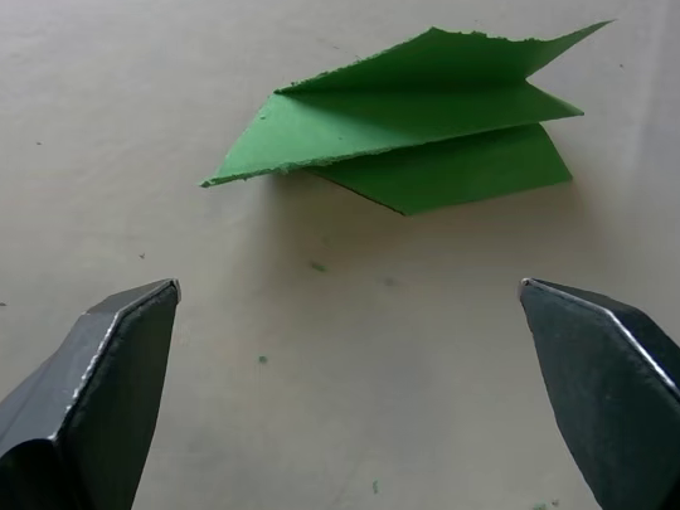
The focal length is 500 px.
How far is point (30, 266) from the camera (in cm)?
13.4
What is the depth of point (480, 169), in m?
0.185
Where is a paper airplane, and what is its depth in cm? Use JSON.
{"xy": [344, 120], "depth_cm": 16.3}
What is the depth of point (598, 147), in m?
0.204
